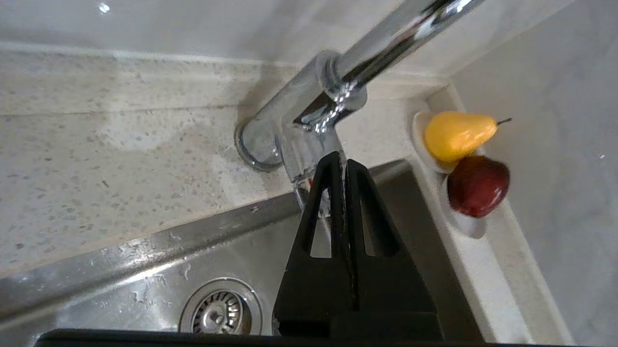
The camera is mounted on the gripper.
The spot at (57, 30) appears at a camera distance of six inches.
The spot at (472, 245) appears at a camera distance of nineteen inches.
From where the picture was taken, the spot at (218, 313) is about seventeen inches away.
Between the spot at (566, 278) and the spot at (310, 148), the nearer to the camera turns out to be the spot at (310, 148).
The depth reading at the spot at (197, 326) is sixteen inches.
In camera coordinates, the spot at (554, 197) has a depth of eighteen inches.
